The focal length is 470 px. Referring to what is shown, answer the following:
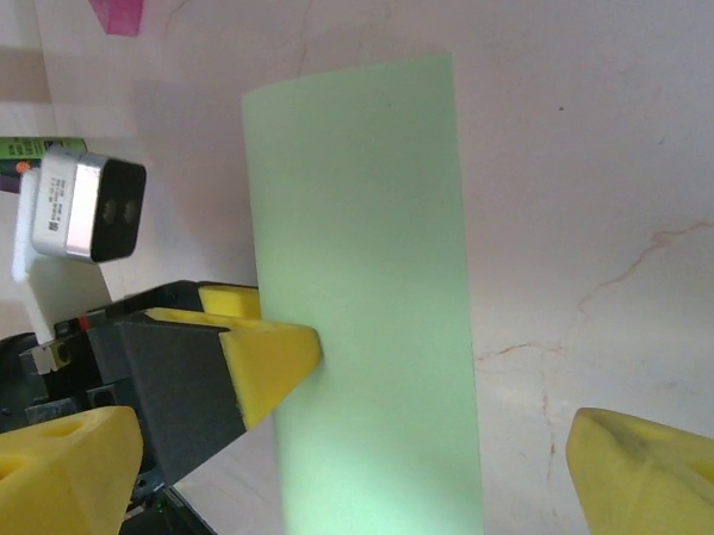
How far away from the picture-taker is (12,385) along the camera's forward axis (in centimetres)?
18.2

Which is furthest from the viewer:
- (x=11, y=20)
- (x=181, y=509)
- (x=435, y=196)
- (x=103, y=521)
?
(x=11, y=20)

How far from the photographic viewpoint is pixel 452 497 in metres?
0.187

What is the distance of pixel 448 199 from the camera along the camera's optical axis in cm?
16.6

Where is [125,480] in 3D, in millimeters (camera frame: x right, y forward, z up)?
(-44, 89, -41)

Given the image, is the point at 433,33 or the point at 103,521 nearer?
the point at 103,521

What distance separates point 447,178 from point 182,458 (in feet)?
0.435

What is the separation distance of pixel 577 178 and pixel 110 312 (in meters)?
0.176

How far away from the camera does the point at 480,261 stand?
0.161m

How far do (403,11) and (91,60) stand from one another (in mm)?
411

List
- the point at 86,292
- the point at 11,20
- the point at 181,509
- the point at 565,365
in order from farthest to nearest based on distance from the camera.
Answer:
the point at 11,20 → the point at 181,509 → the point at 86,292 → the point at 565,365

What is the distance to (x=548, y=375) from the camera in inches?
5.92

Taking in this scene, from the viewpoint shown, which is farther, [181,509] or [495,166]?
[181,509]

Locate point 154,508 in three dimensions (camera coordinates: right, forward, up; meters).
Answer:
(-0.207, 0.473, -0.246)

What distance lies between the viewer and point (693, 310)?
0.387ft

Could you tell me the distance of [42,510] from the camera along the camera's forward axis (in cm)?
6.6

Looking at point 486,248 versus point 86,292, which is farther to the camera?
point 86,292

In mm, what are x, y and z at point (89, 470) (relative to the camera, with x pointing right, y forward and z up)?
(-45, 77, -34)

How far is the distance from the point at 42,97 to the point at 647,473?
0.781 meters

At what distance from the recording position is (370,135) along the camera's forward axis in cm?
18.2

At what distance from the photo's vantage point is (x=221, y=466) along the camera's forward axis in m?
0.376

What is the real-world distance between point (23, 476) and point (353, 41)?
0.178 metres
